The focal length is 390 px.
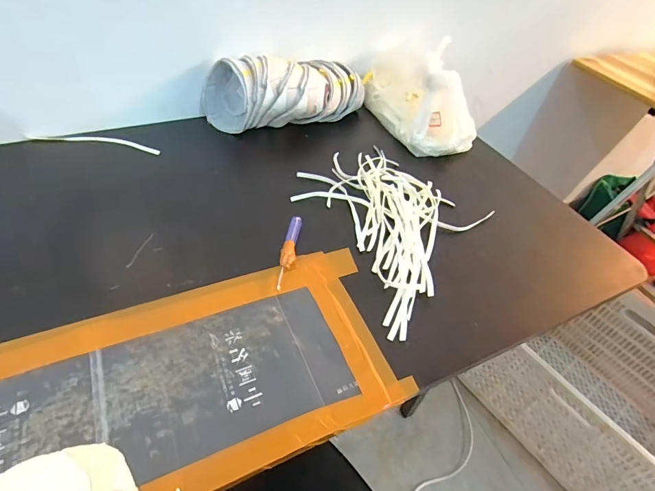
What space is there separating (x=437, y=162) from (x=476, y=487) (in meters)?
0.864

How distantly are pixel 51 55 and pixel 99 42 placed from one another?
7.2cm

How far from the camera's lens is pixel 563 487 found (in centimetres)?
104.8

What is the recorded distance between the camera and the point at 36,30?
0.568 m

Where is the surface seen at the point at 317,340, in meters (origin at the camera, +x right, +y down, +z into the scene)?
(-0.011, 0.103, 0.420)

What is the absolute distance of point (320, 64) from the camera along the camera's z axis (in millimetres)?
696

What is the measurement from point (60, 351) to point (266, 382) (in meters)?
0.205

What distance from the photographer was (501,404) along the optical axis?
116.8 centimetres

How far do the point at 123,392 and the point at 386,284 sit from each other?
299mm

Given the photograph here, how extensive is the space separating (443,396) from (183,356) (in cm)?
96.5

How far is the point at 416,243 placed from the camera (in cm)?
53.0

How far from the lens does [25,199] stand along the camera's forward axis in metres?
0.516

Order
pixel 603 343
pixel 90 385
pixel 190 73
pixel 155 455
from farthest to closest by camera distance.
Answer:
1. pixel 603 343
2. pixel 190 73
3. pixel 90 385
4. pixel 155 455

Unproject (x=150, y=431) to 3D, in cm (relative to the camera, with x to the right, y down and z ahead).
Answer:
(-15.6, 16.4, 34.1)

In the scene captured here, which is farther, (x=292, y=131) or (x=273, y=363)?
(x=292, y=131)

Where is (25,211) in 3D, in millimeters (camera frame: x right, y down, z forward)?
(-392, -44, 503)

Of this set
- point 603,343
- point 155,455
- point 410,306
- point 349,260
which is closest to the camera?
point 155,455

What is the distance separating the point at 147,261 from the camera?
1.536 ft

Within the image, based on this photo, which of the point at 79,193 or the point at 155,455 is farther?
the point at 79,193

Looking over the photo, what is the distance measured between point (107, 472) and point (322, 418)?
19.6 centimetres

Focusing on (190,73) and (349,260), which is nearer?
(349,260)

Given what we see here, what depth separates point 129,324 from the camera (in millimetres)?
413

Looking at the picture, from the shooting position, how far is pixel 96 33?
59.9 centimetres
